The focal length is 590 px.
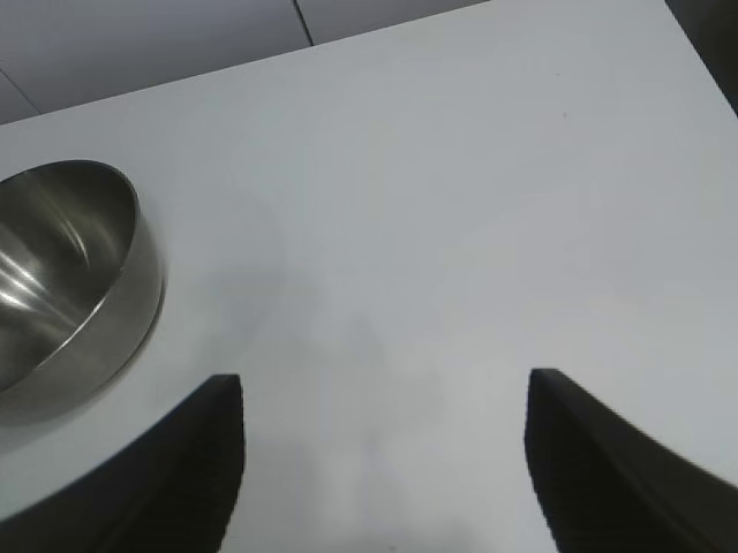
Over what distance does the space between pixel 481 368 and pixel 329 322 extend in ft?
0.29

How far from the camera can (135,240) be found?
316 mm

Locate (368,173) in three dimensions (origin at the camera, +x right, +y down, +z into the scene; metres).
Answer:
(-0.003, -0.060, 0.392)

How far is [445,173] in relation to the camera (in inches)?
14.76

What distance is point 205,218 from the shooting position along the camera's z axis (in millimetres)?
403

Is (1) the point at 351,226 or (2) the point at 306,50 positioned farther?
(2) the point at 306,50

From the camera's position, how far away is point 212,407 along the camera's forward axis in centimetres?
10.2

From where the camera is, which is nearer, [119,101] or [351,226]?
[351,226]

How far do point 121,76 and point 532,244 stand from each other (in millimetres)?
453

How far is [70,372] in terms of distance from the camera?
0.29 meters

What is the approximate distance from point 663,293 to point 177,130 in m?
0.37

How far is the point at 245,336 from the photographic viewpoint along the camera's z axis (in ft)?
1.10

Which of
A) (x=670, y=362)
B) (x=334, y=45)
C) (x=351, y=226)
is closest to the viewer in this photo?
(x=670, y=362)

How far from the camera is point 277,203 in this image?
0.40 m

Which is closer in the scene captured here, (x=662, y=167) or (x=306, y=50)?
(x=662, y=167)

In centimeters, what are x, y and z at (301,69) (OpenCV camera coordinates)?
(-5.9, -16.0, 48.8)

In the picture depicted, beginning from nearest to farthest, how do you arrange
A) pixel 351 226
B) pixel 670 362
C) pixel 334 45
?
pixel 670 362 < pixel 351 226 < pixel 334 45

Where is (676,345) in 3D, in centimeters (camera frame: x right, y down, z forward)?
(13.9, 3.7, 27.4)

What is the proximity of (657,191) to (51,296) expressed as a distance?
1.254ft

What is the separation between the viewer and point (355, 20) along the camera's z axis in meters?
0.54

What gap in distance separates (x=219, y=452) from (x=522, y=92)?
0.36 meters

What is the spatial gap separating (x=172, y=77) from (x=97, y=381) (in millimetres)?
366

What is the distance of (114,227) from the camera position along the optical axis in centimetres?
39.0
